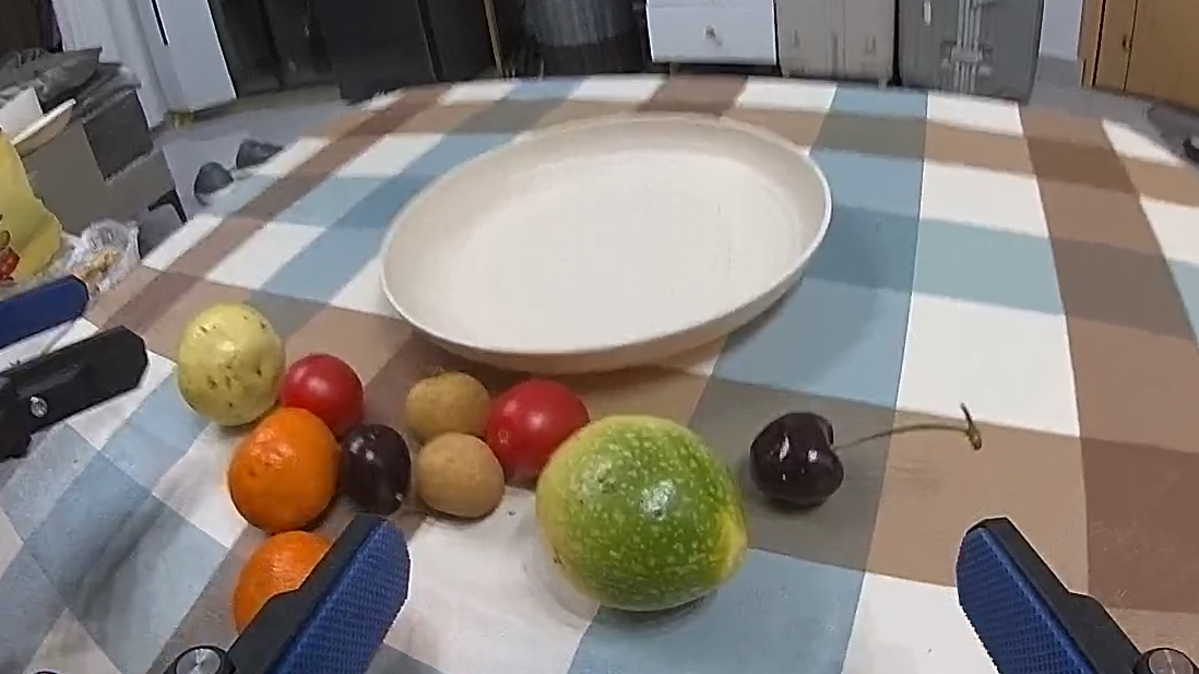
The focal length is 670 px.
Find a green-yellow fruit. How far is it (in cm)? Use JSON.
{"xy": [642, 512], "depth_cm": 16.3}
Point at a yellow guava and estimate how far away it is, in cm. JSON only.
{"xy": [230, 363], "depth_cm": 23.9}
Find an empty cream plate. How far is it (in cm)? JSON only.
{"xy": [607, 239], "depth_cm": 35.8}
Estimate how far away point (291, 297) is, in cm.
35.3
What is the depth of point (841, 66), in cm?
198.9
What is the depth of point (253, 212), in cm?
46.7
